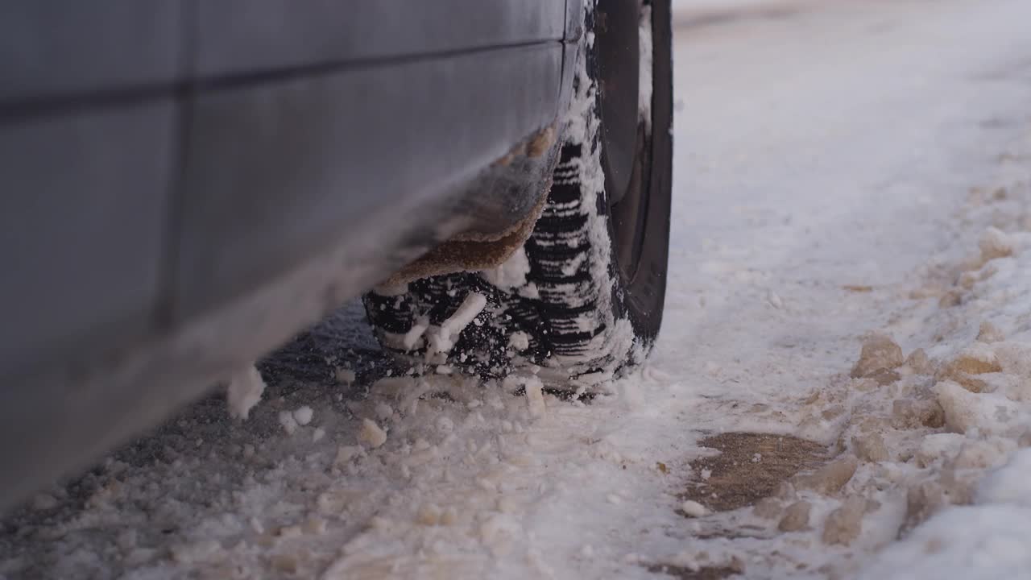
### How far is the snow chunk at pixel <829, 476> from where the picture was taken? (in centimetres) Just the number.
117.7

